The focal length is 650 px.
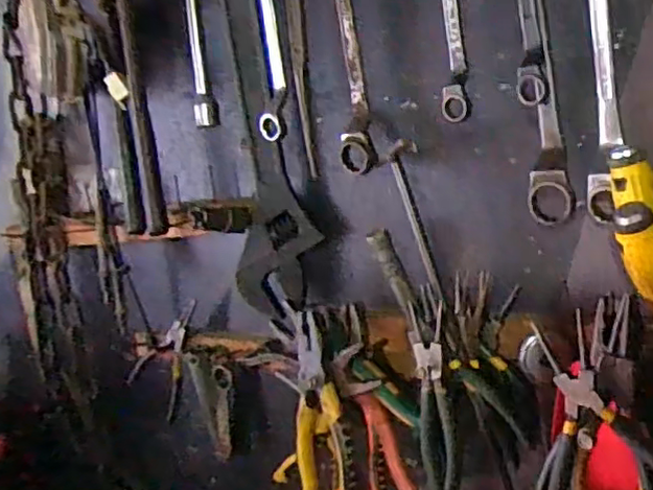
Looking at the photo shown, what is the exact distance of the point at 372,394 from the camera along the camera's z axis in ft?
2.014

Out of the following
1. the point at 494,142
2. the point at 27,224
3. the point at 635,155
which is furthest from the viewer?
the point at 27,224

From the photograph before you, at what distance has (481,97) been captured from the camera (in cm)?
58.8

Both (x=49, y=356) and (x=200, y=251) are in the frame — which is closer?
(x=200, y=251)

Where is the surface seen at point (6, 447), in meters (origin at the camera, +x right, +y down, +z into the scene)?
(-0.425, 0.273, 1.023)

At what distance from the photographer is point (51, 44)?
79.3 centimetres

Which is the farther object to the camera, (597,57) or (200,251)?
(200,251)

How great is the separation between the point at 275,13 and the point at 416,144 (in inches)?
7.41

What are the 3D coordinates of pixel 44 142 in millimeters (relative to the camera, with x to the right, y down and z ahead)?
(-369, -141, 953)

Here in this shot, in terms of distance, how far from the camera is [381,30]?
2.052 ft

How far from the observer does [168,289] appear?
0.920 metres

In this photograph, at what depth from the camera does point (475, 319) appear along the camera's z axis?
1.909 feet

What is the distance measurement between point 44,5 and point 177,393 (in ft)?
1.588

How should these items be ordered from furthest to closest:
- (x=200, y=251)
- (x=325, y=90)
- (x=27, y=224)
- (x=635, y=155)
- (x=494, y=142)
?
(x=27, y=224), (x=200, y=251), (x=325, y=90), (x=494, y=142), (x=635, y=155)

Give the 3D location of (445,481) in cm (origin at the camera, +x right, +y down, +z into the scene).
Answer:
(10.2, 19.8, 55.7)

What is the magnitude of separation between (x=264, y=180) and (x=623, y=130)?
0.373 m

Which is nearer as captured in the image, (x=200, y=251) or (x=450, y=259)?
(x=450, y=259)

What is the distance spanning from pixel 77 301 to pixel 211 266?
253 millimetres

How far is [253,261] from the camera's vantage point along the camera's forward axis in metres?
0.735

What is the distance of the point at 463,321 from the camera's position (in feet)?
1.896

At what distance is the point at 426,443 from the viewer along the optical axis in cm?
55.6

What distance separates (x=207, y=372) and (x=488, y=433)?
1.323 feet
